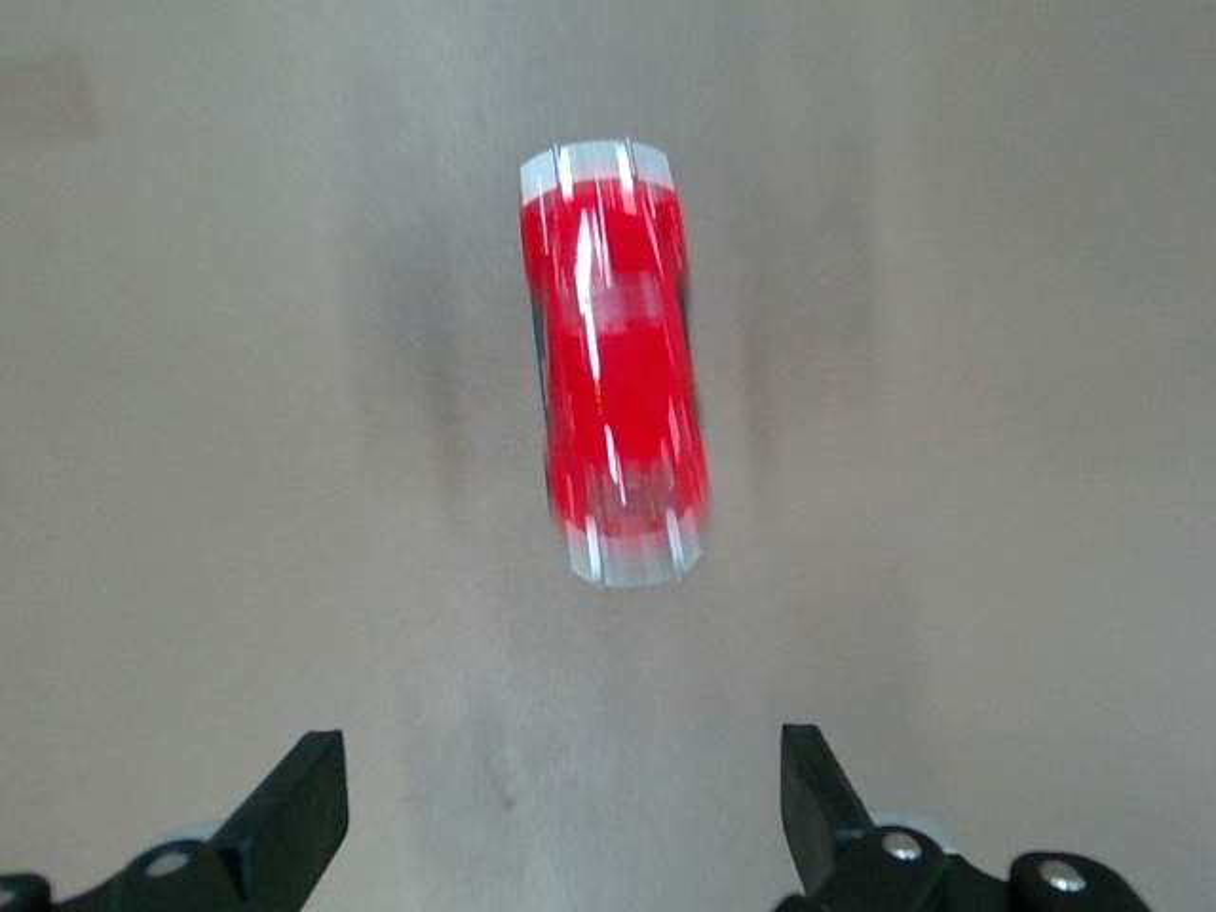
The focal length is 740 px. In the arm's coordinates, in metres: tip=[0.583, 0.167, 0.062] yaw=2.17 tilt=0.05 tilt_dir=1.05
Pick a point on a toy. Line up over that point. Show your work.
Toy: pixel (618, 361)
Spot straight below the gripper: (576, 637)
Error right in the image ≈ 0.014 m
Error up in the image ≈ 0.084 m
Image right, in the arm's axes = (cos(yaw), sin(yaw)) = (cos(2.17), sin(2.17)) = (-0.564, 0.826)
Image up, in the arm's axes = (-sin(yaw), cos(yaw)) = (-0.826, -0.564)
Move = error right × image right + error up × image up = 0.014 × (-0.564, 0.826) + 0.084 × (-0.826, -0.564) = (-0.077, -0.036) m
New position = tip + move = (0.583, 0.167) + (-0.077, -0.036) = (0.506, 0.131) m
Distance to move = √((-0.077)² + (-0.036)²) = 0.085 m
Lined up before moving (within 0.02 m)? 0.085 ≥ 0.02, so no
